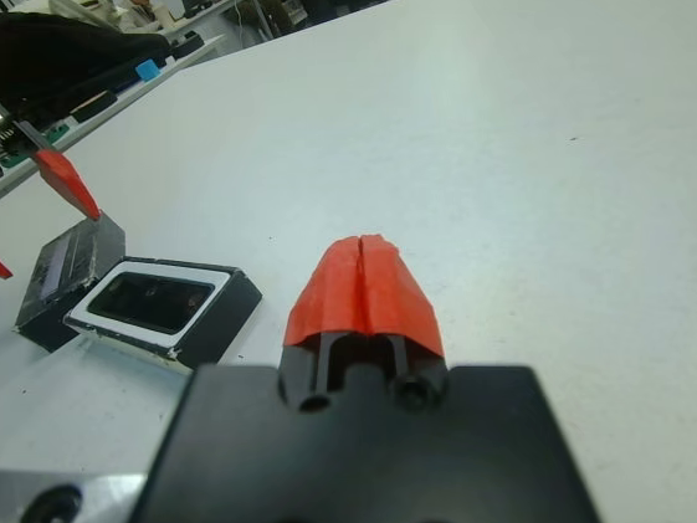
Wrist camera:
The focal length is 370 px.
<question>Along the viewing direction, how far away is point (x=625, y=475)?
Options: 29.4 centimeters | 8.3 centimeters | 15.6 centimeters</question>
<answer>8.3 centimeters</answer>
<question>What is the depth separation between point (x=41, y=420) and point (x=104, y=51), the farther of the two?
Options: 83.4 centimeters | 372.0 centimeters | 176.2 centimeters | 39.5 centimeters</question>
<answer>83.4 centimeters</answer>
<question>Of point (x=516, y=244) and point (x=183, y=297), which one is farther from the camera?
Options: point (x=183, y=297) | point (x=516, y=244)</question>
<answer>point (x=183, y=297)</answer>
